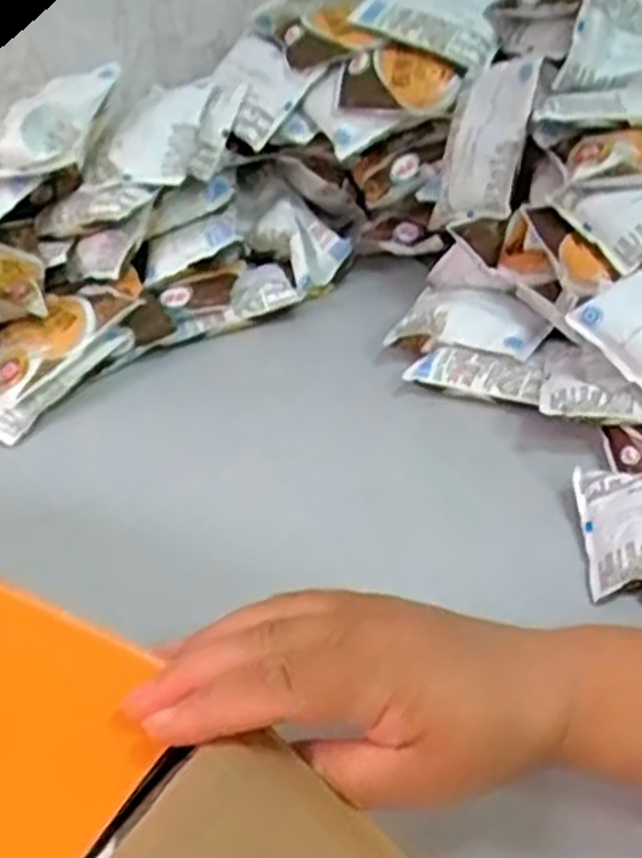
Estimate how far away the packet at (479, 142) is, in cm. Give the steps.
Edge pixels: (540, 56), (431, 229)
Actual size ≈ 16.3 cm
Size in pixels = √((540 - 431)² + (229 - 56)²) = 204 px
Focal length ≈ 900 px
Depth = focal length · actual size / size in pixels = 900 · 16.3 / 204 = 71.9 cm
